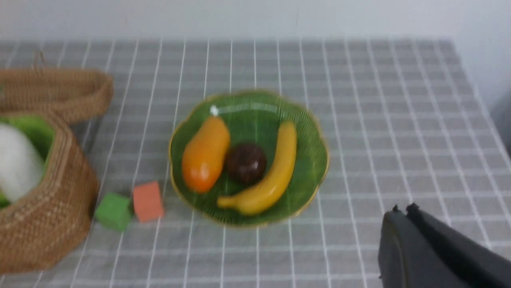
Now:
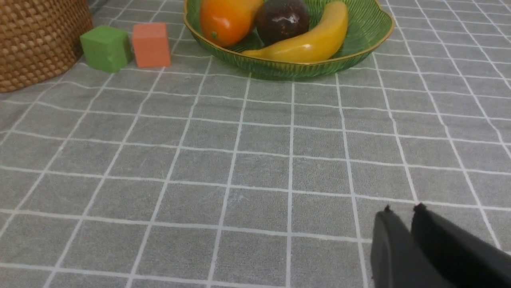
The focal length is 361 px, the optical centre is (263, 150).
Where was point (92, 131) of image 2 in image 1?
out of view
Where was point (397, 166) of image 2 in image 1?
out of view
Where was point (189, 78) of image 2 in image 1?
[180, 230]
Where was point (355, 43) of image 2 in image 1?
[302, 169]
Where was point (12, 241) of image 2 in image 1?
out of view
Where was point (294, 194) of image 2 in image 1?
out of view
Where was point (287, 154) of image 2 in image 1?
out of view
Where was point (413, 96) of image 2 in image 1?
[343, 227]
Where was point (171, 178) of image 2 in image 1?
out of view
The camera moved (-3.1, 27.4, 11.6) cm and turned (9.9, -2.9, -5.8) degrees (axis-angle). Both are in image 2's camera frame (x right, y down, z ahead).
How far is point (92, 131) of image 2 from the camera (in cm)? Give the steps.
Match in image 1: out of view, so can't triangulate
Depth by eye ≈ 32.5 cm
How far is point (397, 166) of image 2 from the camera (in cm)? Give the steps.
Match in image 1: out of view, so can't triangulate
Depth by eye ≈ 30.8 cm
